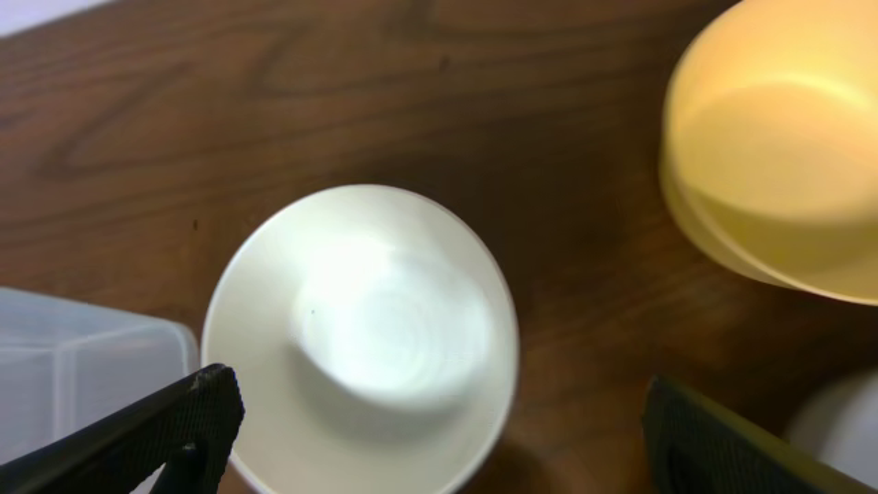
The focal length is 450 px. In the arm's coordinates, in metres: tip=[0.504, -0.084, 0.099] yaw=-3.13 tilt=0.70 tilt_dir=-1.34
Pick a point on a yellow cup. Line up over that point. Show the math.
Yellow cup: pixel (770, 159)
Going straight down, the gripper lands at: (478, 385)
Error right in the image ≈ 0.130 m
Error up in the image ≈ 0.095 m
Image right, in the arm's axes = (cos(yaw), sin(yaw)) = (cos(-3.13), sin(-3.13)) = (-1.000, -0.012)
Image up, in the arm's axes = (-sin(yaw), cos(yaw)) = (0.012, -1.000)
Move = error right · image right + error up · image up = 0.130 · (-1.000, -0.012) + 0.095 · (0.012, -1.000) = (-0.129, -0.097) m
New position = tip + move = (0.504, -0.084) + (-0.129, -0.097) = (0.375, -0.181) m
Distance to move = √((-0.129)² + (-0.097)²) = 0.161 m
Lined up already (within 0.02 m)? 0.161 ≥ 0.02, so no
